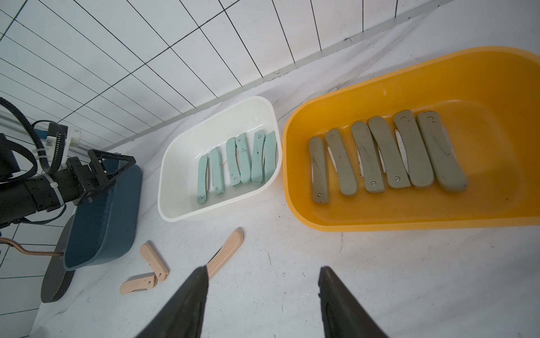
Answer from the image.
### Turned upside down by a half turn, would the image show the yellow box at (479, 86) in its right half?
no

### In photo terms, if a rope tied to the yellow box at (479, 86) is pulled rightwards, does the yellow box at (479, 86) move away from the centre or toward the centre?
away from the centre

